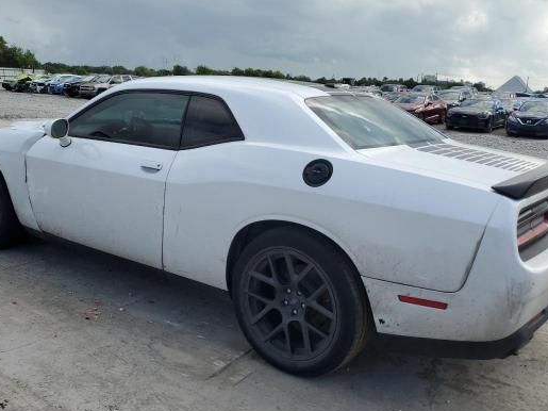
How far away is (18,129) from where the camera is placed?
15.0 ft

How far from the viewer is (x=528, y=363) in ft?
11.1

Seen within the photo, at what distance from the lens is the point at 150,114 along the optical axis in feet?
12.3

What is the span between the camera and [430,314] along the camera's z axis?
2630 mm

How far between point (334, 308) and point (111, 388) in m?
1.20

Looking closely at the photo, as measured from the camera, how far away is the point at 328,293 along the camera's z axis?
9.51ft

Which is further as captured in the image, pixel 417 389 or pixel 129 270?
pixel 129 270

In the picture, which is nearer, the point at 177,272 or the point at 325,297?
the point at 325,297

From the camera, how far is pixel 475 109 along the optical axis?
72.1 feet

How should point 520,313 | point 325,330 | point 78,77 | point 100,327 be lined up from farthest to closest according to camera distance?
point 78,77
point 100,327
point 325,330
point 520,313

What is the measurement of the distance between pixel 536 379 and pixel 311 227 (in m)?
1.57

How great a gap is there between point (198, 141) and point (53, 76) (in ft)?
147

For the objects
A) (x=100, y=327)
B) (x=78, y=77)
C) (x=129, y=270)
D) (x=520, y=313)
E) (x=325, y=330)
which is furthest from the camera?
(x=78, y=77)

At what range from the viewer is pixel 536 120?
797 inches

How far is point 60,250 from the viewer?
194 inches

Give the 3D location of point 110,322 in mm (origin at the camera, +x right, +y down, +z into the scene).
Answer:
(-1048, 744, 3644)

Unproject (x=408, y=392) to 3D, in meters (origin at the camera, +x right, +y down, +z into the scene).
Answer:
(0.71, 0.98, 3.04)

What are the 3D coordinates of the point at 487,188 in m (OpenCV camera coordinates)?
(0.95, -0.07, 2.54)

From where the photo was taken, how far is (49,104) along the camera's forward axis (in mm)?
27351

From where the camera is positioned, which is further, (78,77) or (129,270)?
(78,77)

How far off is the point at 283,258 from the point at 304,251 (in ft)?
0.57

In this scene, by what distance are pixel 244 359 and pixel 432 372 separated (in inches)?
42.0

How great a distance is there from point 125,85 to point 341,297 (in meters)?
2.24
